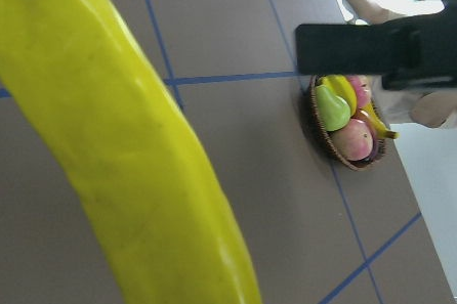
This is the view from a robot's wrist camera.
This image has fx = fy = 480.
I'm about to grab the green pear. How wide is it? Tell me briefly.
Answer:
Roughly 5.7 cm.
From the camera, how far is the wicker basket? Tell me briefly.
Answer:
Somewhere near 94.3 cm.
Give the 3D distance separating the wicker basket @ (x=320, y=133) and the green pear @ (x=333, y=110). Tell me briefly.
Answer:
5.5 cm or so.
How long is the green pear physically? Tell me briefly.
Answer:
9.1 cm.
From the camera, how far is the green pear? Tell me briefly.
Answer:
About 92.3 cm from the camera.
